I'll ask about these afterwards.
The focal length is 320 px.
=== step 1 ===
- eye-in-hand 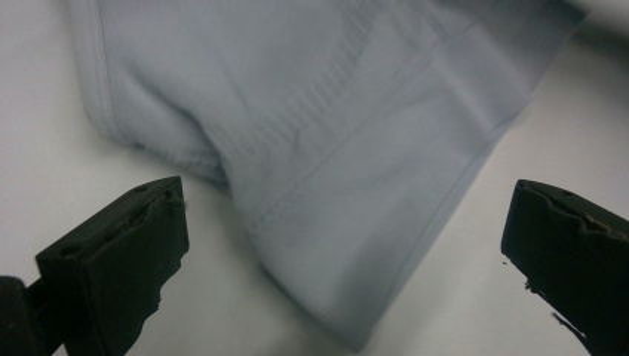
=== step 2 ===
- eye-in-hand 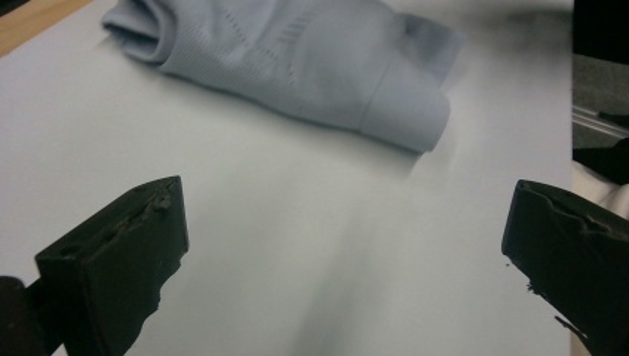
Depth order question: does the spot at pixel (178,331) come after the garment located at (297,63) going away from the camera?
no
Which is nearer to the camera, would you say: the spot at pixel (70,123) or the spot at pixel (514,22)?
the spot at pixel (70,123)
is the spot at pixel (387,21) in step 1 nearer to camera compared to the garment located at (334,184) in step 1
no
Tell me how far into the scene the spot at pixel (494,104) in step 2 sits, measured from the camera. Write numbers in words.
twenty-nine centimetres
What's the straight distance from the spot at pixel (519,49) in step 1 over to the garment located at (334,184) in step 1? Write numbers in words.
seventeen centimetres
